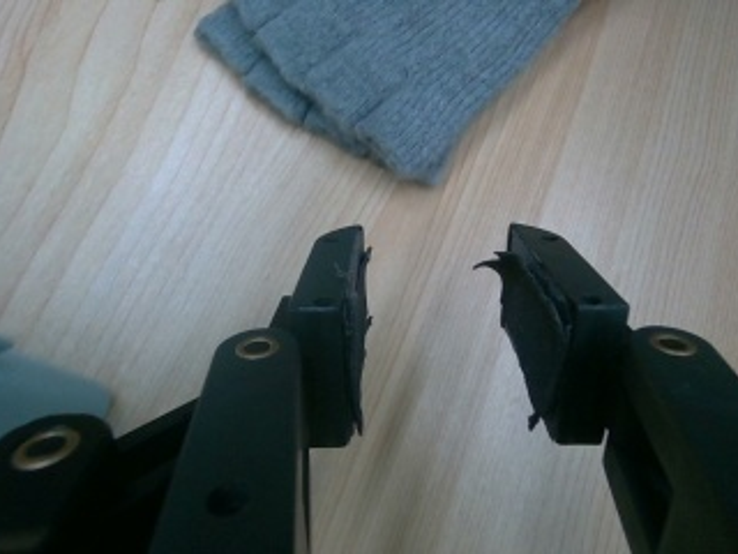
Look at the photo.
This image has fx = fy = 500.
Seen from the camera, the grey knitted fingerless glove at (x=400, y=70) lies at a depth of 17 cm.
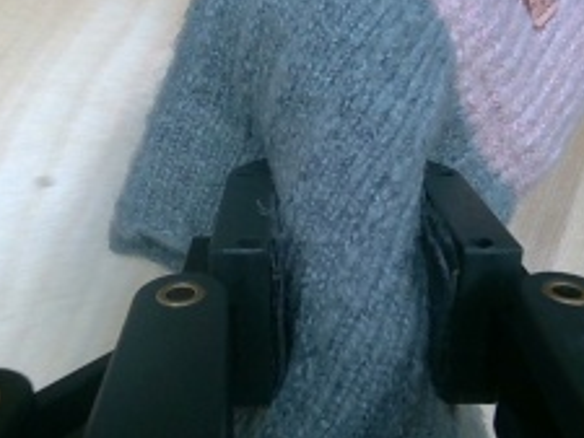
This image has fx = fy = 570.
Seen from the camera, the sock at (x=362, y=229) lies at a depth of 9 cm.
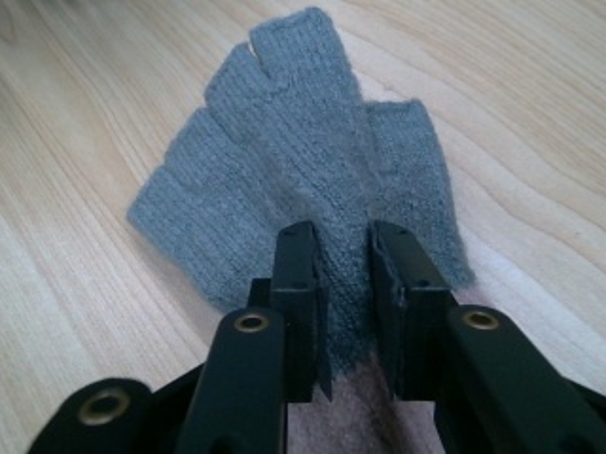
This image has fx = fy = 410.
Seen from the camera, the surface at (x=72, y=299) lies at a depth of 14 cm.
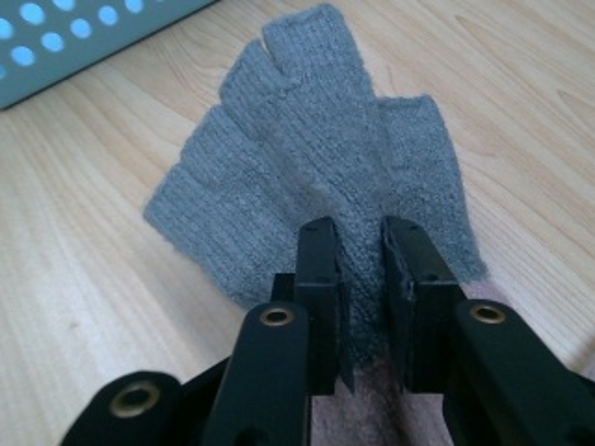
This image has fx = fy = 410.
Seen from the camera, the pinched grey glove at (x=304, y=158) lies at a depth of 12 cm.
